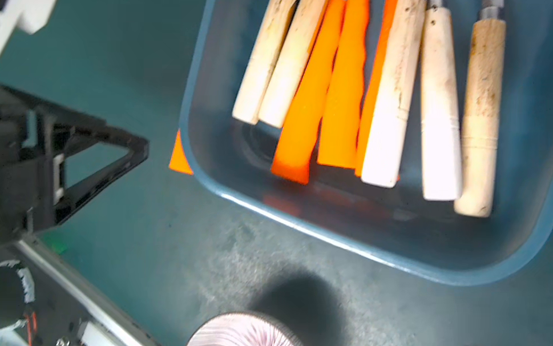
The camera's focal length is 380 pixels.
- Determine whether point column 550, row 190 or point column 290, row 147 is closer to the camera. Answer in a sentence.
- Out of point column 550, row 190 and point column 290, row 147, closest to the camera is point column 550, row 190.
- Point column 366, row 13 — depth? Tell me briefly.
- Point column 366, row 13 sits 31.1 centimetres from the camera.
- Is point column 8, row 316 less than 70 centimetres from the camera?
- Yes.
- Quick one: depth of point column 455, row 44? Answer in a sentence.
- The photo places point column 455, row 44 at a depth of 29.8 centimetres.
- Is the separation between point column 214, row 158 and the camera under 15 centimetres?
- No.
